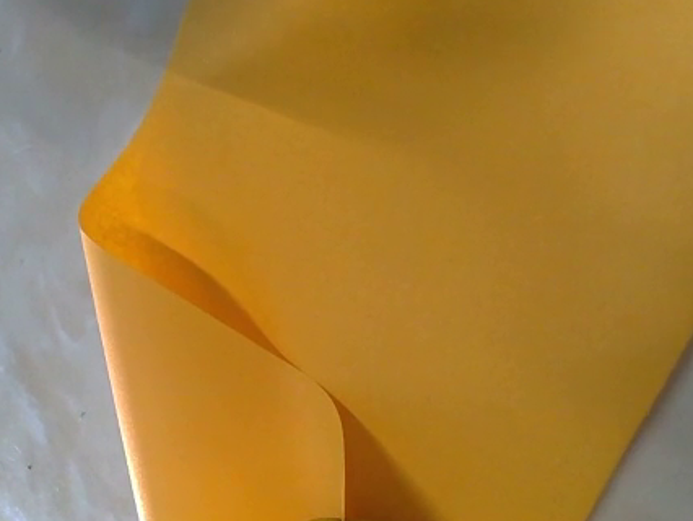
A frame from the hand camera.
Q: From where the camera stands, is the surface at (684, 217) or the surface at (202, 189) closer?
A: the surface at (684, 217)
Q: From this vantage point, how far off is the surface at (516, 474) in cm?
A: 8.0 cm
Q: closer to camera: the surface at (428, 432) or the surface at (65, 284)?
A: the surface at (428, 432)
Q: Guess how far the surface at (415, 424) is from the lens. Report lengths in cm.
A: 8.8 cm
Q: Straight-line distance, the surface at (52, 264) to the surface at (428, 432) in cm?
A: 9.5 cm
Q: how far away is the surface at (52, 264) from the camera in this shot
Report lengths in cm.
A: 13.9 cm
